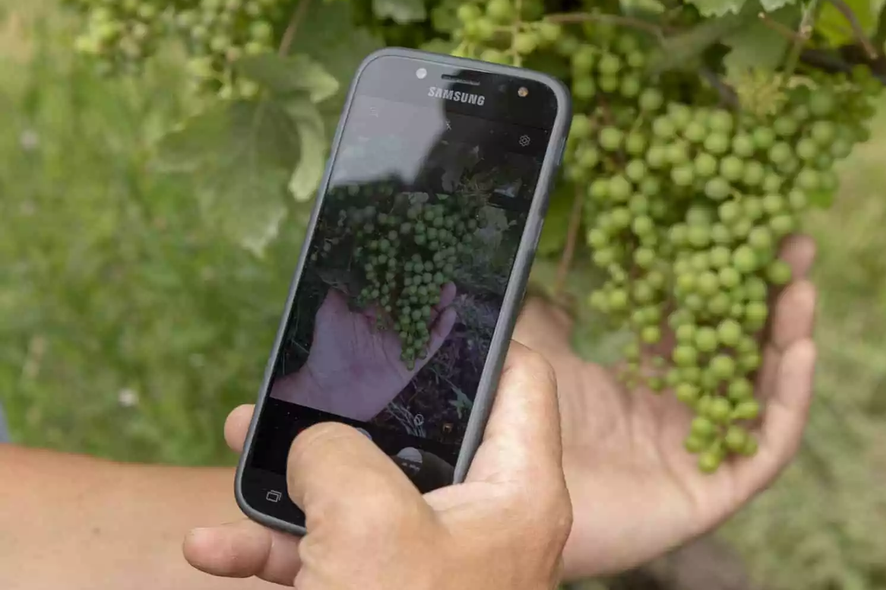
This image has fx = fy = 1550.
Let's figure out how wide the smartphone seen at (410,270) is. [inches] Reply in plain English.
Measured across, the smartphone seen at (410,270) comes to 2.9 in.
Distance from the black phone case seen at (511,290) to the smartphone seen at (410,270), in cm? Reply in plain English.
A straight line from the smartphone seen at (410,270) to the black phone case seen at (511,290) would be 3.7 cm long.
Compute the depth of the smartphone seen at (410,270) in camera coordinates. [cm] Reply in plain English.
The z-distance from the camera to the smartphone seen at (410,270) is 52.3 cm.
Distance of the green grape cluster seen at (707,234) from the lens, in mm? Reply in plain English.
Seen from the camera, the green grape cluster seen at (707,234) lies at a depth of 540 mm.
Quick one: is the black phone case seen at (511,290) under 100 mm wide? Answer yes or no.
yes
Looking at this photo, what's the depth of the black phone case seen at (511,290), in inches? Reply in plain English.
Along the camera's viewing axis, the black phone case seen at (511,290) is 20.1 in out.
